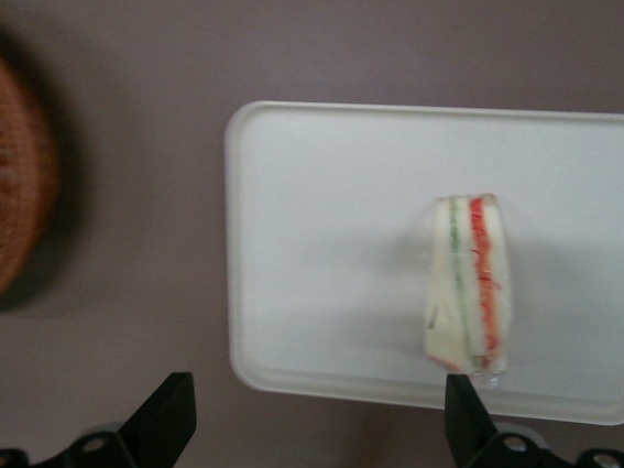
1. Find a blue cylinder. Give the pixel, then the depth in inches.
I can't spot any blue cylinder.
